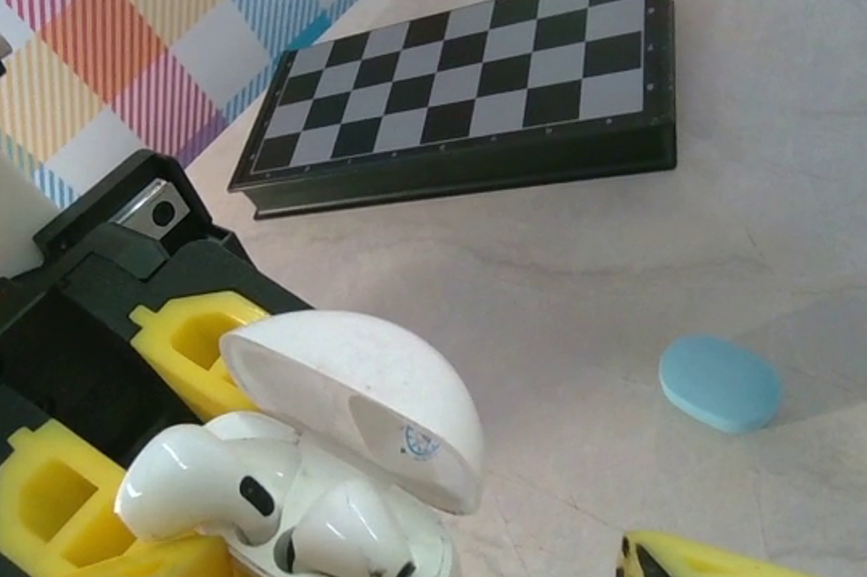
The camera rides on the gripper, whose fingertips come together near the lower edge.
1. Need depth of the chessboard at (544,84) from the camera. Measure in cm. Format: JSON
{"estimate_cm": 45.8}
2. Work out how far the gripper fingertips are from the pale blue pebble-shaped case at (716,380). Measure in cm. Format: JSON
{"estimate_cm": 27.9}
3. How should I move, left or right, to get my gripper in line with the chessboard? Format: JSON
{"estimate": "right"}
